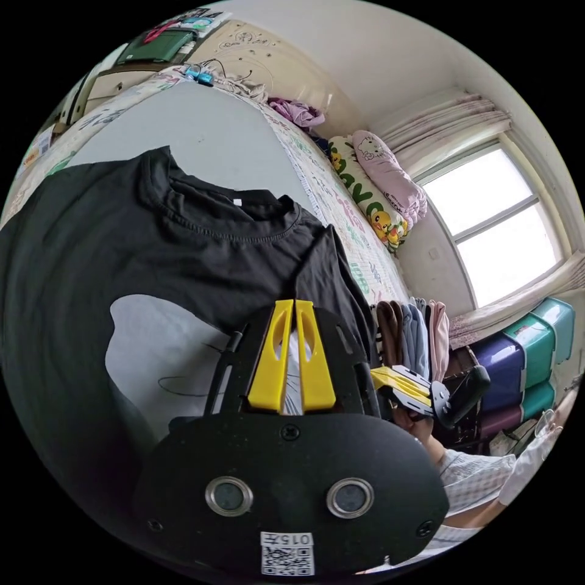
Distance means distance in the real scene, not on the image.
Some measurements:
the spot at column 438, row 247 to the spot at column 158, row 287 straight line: 78 in
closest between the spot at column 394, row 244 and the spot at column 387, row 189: The spot at column 387, row 189
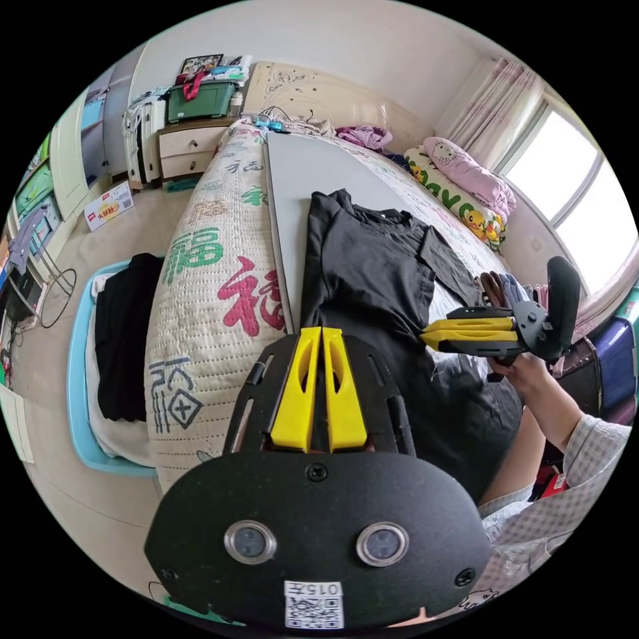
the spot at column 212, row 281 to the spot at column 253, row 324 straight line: 3 in
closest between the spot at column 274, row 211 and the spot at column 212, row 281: The spot at column 212, row 281
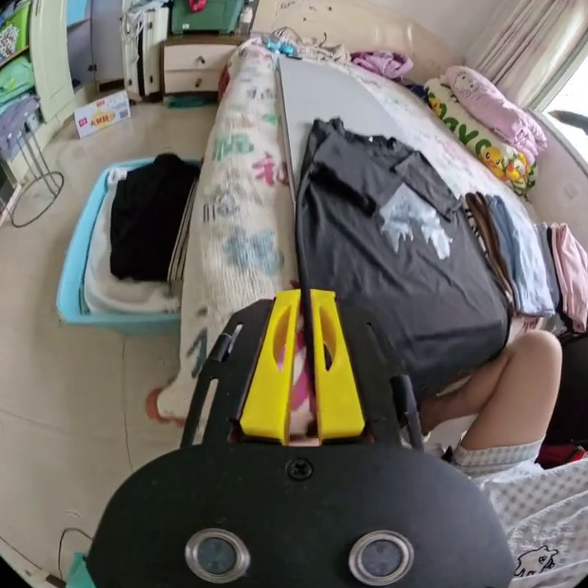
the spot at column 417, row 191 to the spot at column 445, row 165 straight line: 17 in
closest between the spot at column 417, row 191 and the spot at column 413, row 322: The spot at column 413, row 322
